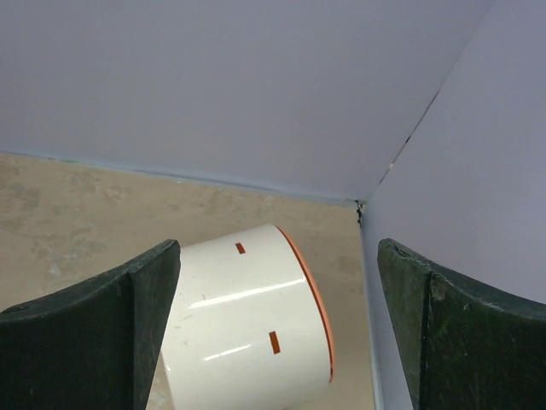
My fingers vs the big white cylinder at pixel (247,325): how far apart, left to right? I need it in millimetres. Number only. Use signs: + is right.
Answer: -30
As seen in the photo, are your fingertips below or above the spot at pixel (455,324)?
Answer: above
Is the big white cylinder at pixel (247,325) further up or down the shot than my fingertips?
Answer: down
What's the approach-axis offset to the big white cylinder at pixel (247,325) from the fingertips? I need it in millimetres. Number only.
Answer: 41
